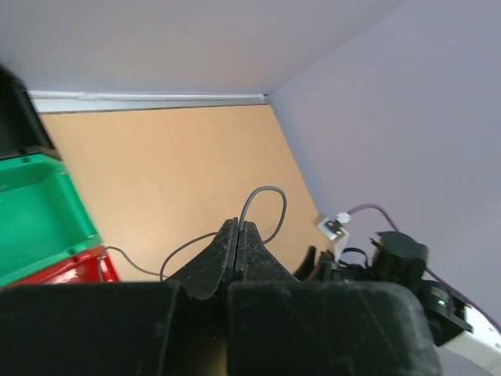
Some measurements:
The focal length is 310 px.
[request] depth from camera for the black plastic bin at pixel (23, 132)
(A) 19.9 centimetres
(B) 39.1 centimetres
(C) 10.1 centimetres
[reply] (B) 39.1 centimetres
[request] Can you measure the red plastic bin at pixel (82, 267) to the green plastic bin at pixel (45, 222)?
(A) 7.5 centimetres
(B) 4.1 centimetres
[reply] (A) 7.5 centimetres
